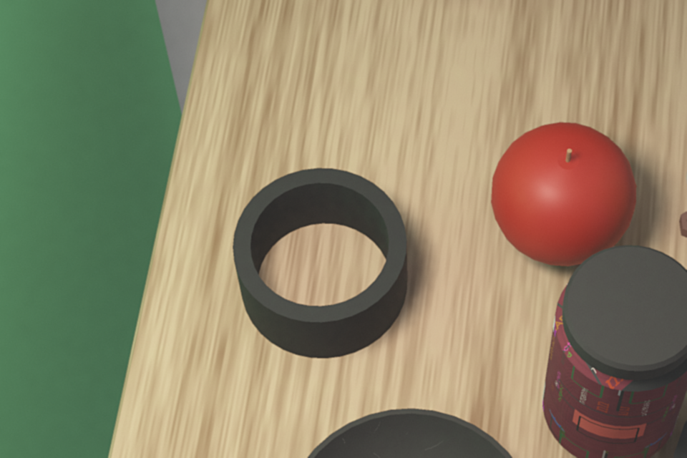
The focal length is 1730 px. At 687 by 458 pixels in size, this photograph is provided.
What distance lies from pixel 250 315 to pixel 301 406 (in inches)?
2.36

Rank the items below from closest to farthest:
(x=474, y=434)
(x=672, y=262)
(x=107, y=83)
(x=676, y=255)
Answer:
1. (x=672, y=262)
2. (x=474, y=434)
3. (x=676, y=255)
4. (x=107, y=83)

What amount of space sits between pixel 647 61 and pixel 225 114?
258 mm

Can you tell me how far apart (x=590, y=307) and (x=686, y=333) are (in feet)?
0.154

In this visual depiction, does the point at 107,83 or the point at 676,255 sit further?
the point at 107,83

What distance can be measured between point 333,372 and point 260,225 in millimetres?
91

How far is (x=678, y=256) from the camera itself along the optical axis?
0.990 m

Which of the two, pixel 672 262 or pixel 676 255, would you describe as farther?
pixel 676 255

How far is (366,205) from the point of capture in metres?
0.970

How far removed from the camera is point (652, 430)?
0.888m

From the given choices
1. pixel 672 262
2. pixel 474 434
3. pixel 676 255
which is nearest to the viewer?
pixel 672 262

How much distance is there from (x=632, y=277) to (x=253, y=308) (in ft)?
0.725

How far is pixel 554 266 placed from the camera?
99.0 cm

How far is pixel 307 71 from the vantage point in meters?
1.060

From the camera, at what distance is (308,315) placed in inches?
36.59

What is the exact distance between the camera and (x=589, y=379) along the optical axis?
2.753 feet

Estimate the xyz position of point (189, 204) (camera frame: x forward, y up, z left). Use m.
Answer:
(1.020, 0.015, 0.090)

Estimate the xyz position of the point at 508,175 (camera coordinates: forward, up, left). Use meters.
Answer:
(0.949, 0.029, -0.090)

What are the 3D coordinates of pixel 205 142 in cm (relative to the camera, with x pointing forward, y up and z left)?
(103.9, 5.2, 8.3)

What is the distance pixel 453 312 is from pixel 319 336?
0.276ft

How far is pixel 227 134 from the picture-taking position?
1041 mm

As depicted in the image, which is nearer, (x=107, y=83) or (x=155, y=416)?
(x=155, y=416)

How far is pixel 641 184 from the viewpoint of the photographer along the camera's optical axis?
1.013 meters
